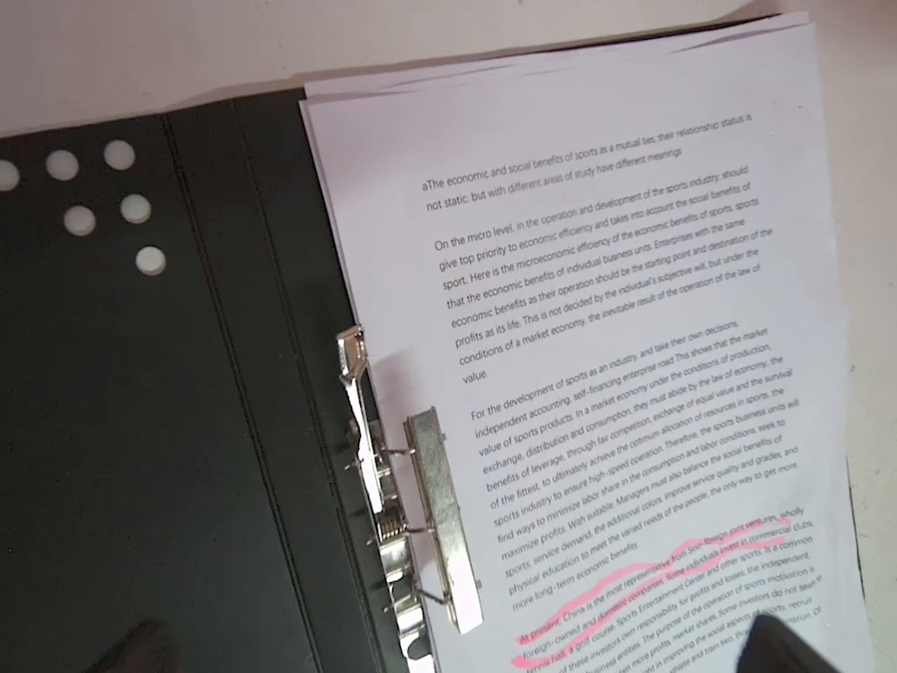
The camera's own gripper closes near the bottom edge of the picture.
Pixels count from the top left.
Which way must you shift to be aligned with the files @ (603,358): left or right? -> right
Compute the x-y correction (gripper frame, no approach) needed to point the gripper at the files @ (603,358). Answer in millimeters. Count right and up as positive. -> 64, -25
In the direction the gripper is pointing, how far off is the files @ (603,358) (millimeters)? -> 139
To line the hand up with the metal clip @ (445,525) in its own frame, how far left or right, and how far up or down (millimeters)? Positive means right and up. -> 1, -53
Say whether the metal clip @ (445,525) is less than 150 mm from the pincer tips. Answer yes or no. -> Yes.
